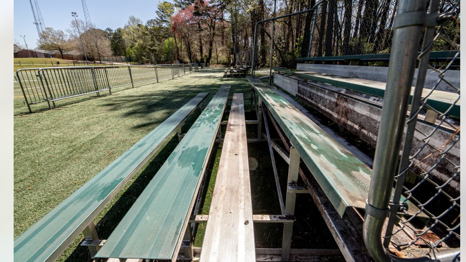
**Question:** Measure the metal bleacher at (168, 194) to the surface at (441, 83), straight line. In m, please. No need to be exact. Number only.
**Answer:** 2.47

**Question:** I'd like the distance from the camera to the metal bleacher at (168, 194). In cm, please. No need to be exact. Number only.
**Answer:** 154

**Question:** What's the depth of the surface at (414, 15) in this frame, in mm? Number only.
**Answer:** 820

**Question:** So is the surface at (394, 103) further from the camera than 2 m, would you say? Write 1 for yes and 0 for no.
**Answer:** 0

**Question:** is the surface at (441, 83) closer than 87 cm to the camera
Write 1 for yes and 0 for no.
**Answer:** 0

